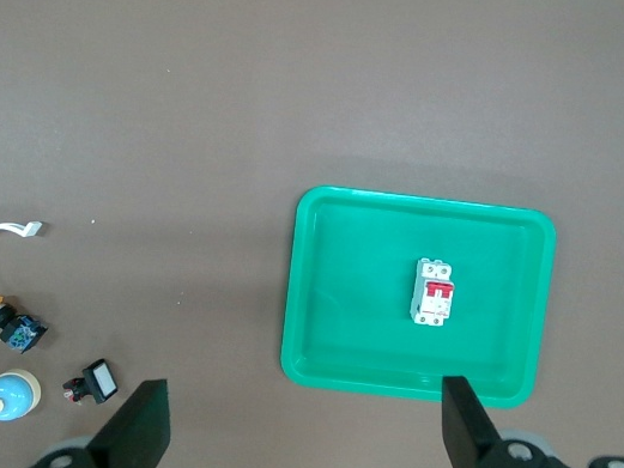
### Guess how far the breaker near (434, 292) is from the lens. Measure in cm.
55.4 cm from the camera.

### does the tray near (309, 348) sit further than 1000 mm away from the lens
No

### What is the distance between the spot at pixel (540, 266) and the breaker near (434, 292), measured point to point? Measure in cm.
It comes to 15.3 cm.

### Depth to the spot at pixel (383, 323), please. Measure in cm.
It's 63.0 cm away.

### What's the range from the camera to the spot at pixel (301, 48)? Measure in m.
Estimated at 0.596 m.

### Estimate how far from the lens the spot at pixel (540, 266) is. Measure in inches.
Approximately 22.9 in.

